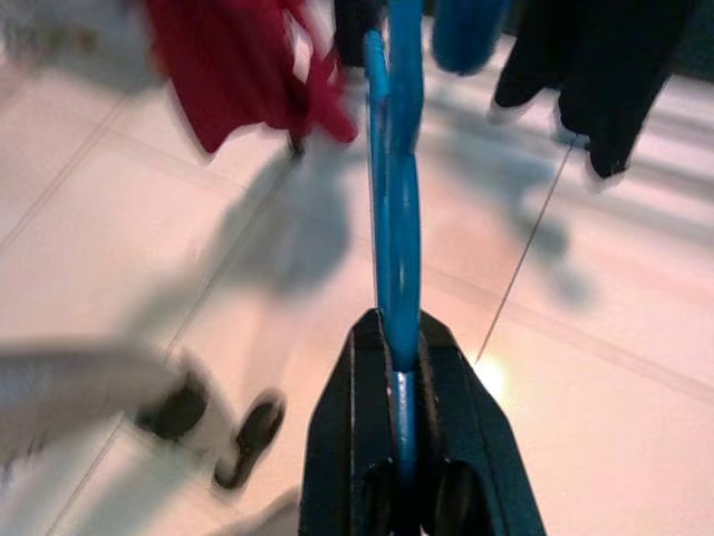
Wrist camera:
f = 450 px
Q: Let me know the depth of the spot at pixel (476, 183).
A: Approximately 963 millimeters
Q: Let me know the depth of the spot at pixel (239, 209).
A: Approximately 1032 millimeters
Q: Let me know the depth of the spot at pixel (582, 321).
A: Approximately 806 millimeters
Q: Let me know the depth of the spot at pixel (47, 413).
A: Approximately 360 millimeters
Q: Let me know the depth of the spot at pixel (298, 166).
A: Approximately 1065 millimeters
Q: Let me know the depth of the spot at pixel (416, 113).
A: Approximately 79 millimeters
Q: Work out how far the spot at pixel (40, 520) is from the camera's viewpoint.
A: Approximately 804 millimeters
